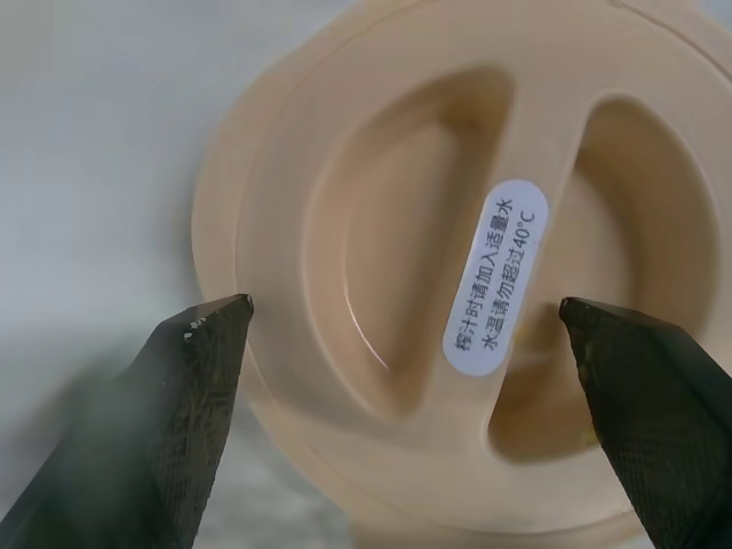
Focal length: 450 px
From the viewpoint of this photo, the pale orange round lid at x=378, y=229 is 104 mm away.
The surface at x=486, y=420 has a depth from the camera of 89 mm.
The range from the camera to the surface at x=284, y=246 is 95 mm.
